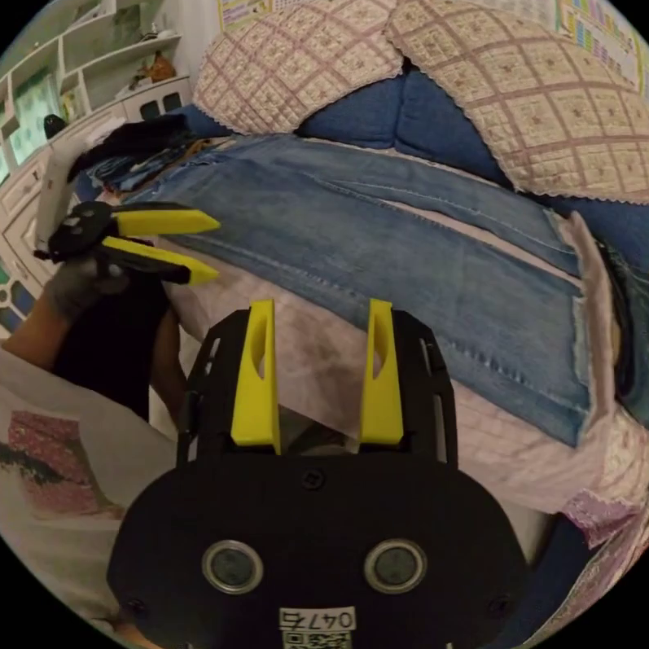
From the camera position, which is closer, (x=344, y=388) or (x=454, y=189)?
(x=344, y=388)

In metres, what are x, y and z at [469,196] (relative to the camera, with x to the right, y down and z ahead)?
(0.322, -0.275, 0.394)

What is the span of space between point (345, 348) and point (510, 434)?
8.69 inches

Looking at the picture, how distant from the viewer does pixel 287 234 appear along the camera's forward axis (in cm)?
32.9

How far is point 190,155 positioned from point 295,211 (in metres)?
0.688

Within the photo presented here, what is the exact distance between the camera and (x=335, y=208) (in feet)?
1.177

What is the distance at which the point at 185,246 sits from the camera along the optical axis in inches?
13.58

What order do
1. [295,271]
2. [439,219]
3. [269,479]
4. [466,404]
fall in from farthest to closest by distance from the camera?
[439,219] → [295,271] → [466,404] → [269,479]

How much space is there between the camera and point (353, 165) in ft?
1.522

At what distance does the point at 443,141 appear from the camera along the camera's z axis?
1.424 feet

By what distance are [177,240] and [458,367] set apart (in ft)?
1.581

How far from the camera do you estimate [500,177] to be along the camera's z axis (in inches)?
16.28

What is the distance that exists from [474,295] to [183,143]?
1022mm

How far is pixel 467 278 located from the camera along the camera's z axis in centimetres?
27.8

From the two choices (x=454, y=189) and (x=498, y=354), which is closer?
(x=498, y=354)

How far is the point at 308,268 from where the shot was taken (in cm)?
29.5

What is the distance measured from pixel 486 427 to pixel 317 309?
9.43 inches

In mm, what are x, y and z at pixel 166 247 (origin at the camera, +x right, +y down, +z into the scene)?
(-300, -139, 356)

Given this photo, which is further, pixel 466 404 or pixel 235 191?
pixel 235 191

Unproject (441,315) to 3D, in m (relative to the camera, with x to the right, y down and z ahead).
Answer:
(0.140, -0.009, 0.252)

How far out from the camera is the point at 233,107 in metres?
0.579

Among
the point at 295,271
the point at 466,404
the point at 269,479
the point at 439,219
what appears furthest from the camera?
the point at 439,219

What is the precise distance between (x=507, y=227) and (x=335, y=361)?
1.404ft
